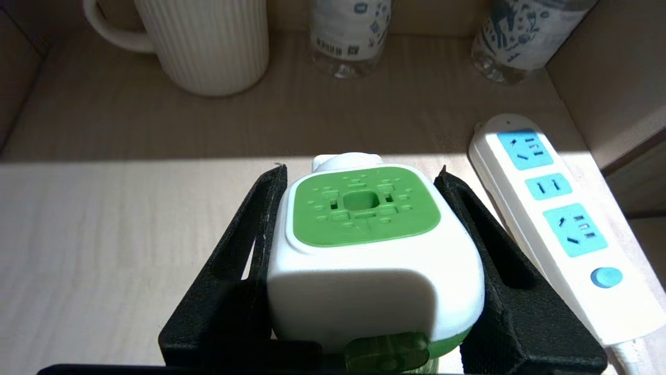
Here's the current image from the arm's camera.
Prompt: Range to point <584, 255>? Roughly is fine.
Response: 21 centimeters

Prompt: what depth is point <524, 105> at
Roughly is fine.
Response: 31 centimeters

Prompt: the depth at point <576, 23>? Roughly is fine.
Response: 27 centimeters

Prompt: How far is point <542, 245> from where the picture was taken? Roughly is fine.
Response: 22 centimeters

